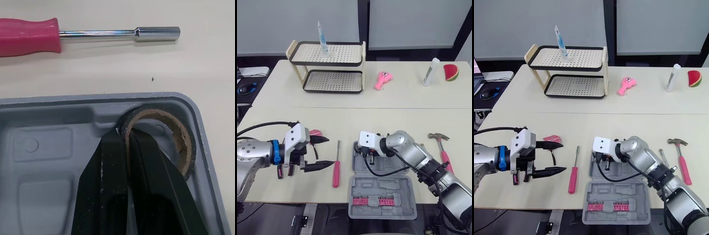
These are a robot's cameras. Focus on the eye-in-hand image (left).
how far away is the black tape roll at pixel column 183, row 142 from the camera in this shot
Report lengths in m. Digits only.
0.099

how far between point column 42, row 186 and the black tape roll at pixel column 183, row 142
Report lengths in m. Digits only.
0.076

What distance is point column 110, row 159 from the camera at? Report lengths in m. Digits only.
0.067

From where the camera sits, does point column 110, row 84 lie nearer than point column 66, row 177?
nope

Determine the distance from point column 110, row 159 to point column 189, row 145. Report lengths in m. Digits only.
0.050

